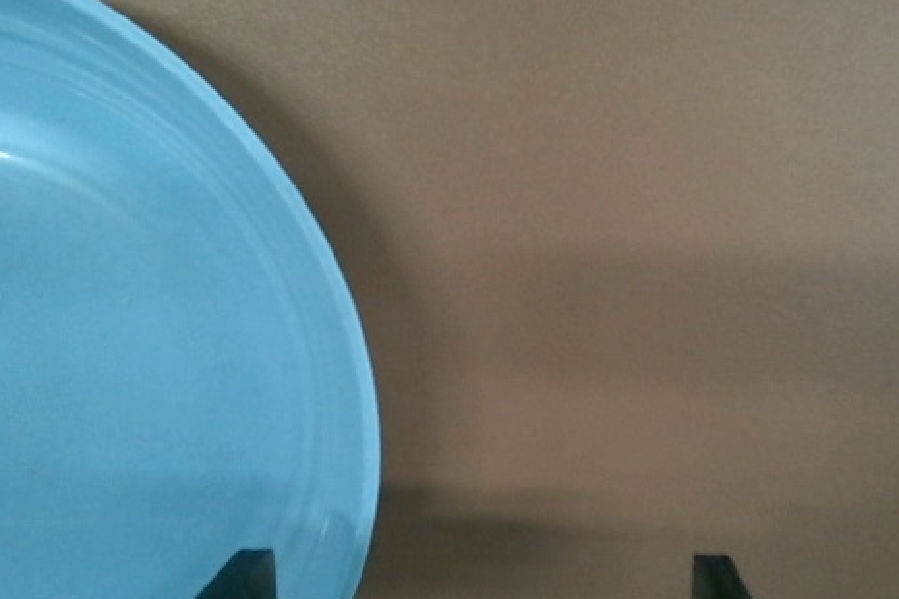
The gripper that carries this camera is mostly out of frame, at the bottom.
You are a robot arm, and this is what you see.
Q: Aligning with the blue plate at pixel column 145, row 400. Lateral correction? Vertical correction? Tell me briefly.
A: That's 7.9 centimetres left and 3.6 centimetres up.
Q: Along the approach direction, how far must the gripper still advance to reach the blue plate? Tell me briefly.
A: That'd be 1.1 centimetres.
